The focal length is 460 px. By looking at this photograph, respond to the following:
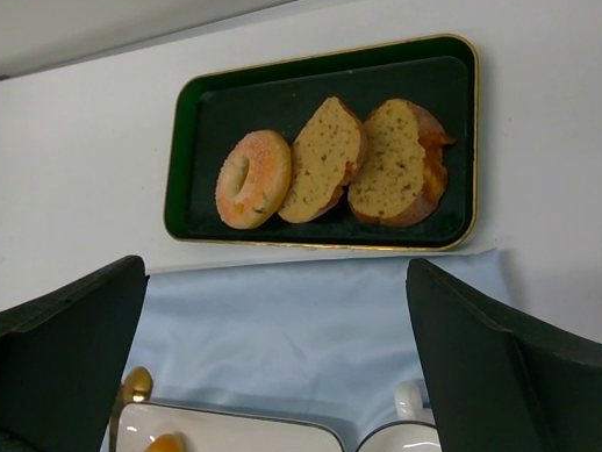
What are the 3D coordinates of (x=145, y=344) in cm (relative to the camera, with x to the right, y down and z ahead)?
(-16.9, 12.9, 49.7)

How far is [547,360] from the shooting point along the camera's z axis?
6.8 cm

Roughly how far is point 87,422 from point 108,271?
39 mm

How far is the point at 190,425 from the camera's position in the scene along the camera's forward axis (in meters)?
0.44

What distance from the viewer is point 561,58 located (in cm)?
35.3

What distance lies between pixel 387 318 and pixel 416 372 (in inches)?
1.80

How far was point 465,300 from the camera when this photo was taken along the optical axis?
0.341 feet

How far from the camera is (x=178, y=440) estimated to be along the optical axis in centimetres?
44.0

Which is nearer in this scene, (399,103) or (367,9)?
(399,103)

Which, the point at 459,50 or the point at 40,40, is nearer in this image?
the point at 459,50

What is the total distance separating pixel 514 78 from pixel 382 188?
13.9 cm

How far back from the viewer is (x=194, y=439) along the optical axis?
43.9cm

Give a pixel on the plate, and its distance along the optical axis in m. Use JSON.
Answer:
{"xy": [246, 451], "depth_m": 0.411}

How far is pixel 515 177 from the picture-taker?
0.36 m

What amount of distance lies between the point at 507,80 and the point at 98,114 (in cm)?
49.3

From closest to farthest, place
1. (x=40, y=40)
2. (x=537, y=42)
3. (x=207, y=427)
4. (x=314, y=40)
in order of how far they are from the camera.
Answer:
(x=537, y=42)
(x=207, y=427)
(x=314, y=40)
(x=40, y=40)

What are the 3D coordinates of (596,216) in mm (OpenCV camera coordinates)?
(213, -7, 329)

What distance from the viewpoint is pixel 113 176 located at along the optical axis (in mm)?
563
